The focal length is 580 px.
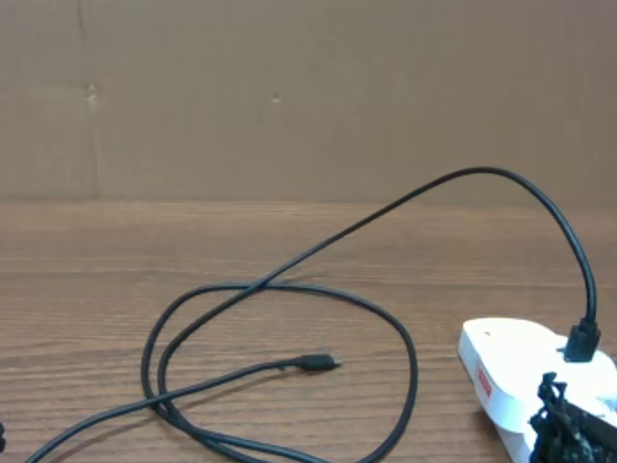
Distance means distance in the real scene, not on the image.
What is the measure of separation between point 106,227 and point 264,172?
6.90 inches

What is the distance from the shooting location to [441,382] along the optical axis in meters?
0.382

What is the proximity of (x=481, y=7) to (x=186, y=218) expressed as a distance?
35.6 cm

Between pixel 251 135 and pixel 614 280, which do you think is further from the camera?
pixel 251 135

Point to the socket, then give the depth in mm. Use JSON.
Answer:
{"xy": [529, 368], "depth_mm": 318}

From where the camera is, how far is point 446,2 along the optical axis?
55.8 centimetres

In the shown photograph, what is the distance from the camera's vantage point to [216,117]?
592mm

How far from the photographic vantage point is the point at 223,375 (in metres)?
0.376

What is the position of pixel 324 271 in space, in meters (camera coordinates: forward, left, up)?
(0.503, -0.013, -0.034)

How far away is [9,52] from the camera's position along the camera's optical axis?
55.2cm

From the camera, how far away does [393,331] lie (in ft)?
1.407

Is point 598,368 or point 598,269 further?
point 598,269

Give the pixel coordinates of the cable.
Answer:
(230, 303)

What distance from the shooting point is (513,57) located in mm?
584

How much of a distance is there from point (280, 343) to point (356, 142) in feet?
0.904

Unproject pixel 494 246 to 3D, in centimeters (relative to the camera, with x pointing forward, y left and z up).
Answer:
(55.8, -17.4, -1.4)

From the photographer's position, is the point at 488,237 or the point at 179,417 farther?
the point at 488,237

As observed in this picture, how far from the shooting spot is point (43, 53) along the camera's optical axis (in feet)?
1.821

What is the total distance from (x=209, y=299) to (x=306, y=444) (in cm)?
16.1
